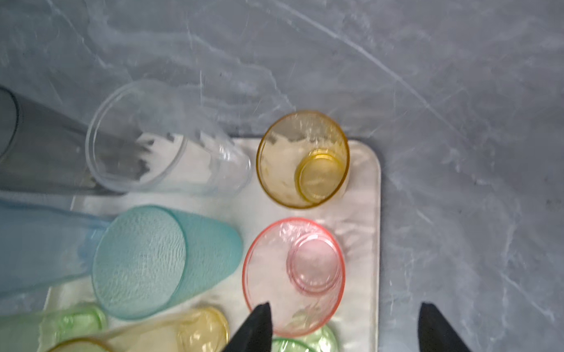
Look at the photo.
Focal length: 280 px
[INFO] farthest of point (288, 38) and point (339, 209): point (288, 38)
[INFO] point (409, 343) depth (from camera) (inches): 10.5
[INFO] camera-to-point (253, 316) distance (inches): 3.5
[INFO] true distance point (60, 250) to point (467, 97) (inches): 17.6
